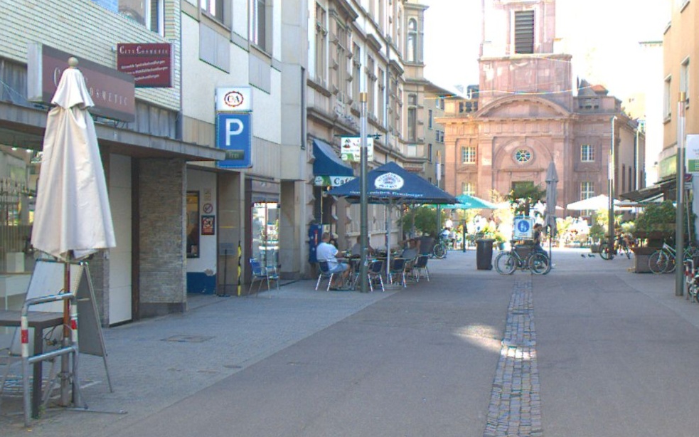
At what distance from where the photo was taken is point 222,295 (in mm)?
24846

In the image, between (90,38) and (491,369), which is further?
(90,38)

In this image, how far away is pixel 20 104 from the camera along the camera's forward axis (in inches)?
553

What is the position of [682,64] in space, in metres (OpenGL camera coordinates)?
(11.52, 5.08, -39.24)

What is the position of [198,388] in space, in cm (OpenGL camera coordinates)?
(-146, -156, -1117)

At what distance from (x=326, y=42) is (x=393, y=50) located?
17.1 m

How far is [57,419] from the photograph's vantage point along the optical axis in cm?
943

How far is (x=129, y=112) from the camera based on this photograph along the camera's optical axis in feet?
50.3

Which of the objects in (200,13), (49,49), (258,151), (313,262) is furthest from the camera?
(313,262)

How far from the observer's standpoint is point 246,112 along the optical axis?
893 inches

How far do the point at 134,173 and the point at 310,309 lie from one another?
13.4 feet

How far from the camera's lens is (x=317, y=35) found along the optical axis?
112 feet

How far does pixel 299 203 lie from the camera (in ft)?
102

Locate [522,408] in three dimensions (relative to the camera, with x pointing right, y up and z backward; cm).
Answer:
(159, -166, -1047)

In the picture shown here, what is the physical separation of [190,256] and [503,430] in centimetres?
1642

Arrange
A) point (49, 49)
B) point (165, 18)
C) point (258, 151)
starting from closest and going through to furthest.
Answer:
point (49, 49) < point (165, 18) < point (258, 151)

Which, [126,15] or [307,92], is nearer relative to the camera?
[126,15]

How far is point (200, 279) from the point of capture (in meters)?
25.0

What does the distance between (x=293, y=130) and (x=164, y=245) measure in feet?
31.4

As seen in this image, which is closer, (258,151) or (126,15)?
(126,15)

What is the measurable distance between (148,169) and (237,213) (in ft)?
16.1

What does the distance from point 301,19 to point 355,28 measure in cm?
1189

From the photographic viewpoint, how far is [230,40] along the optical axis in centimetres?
2379
